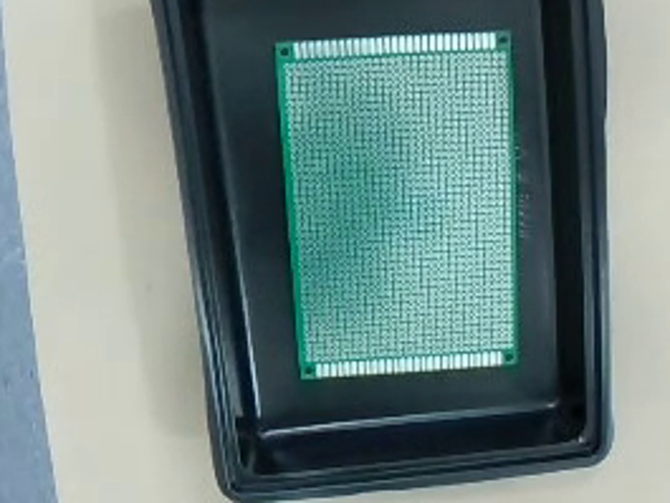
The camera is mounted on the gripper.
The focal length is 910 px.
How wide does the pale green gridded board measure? I'd say 0.079 m.
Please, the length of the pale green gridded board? I'd put the pale green gridded board at 0.119 m.
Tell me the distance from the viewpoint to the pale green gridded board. Roughly 0.301 m from the viewpoint.
